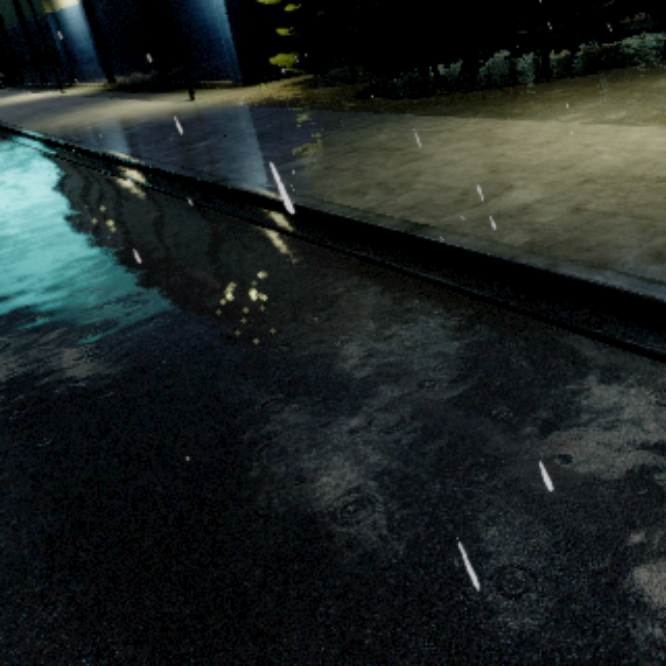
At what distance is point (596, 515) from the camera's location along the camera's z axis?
11.8 ft

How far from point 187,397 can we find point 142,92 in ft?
115

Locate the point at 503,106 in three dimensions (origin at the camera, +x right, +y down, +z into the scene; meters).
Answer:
(3.94, -5.18, 14.79)

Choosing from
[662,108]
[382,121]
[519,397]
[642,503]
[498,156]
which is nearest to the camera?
[642,503]

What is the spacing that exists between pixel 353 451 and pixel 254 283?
3729 millimetres

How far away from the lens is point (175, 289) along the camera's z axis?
8195 mm

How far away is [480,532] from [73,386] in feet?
13.8

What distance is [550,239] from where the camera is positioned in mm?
6636

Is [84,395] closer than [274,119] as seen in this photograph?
Yes

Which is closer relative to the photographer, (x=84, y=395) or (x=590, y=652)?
(x=590, y=652)

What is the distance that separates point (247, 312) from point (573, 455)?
4021mm

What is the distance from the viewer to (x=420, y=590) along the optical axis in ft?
11.2

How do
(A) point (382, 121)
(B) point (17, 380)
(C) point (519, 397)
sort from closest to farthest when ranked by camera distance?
(C) point (519, 397) → (B) point (17, 380) → (A) point (382, 121)

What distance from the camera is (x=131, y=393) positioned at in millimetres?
6014

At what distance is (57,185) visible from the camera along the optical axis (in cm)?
1598

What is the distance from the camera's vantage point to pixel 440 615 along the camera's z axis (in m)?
3.25

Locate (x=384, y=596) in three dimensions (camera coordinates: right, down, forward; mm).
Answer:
(284, 1356, 3431)

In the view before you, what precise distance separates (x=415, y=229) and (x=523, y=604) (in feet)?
16.8

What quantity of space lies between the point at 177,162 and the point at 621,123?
8966 mm

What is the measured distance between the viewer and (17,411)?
20.1 ft

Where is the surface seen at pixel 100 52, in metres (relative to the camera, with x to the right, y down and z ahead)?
(-14.80, -18.22, 44.59)

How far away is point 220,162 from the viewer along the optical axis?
44.6 feet

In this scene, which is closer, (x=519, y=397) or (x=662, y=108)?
(x=519, y=397)
